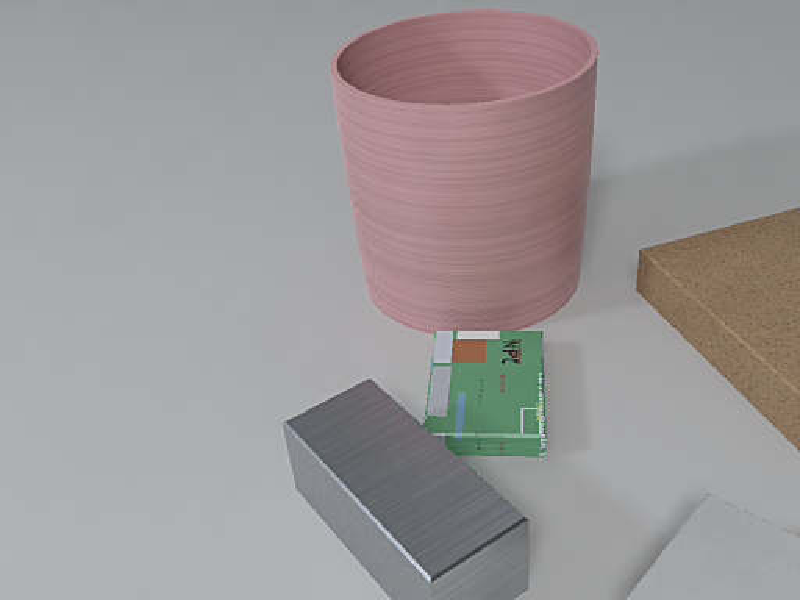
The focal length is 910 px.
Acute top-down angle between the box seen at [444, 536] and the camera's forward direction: 32 deg
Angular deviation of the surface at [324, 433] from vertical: 90 deg
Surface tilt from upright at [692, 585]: 90 deg
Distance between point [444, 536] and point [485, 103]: 5.6 inches
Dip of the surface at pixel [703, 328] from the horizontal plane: 90 deg
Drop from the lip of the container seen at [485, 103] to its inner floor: 3.7 inches
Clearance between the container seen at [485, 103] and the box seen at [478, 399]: 0.3 inches
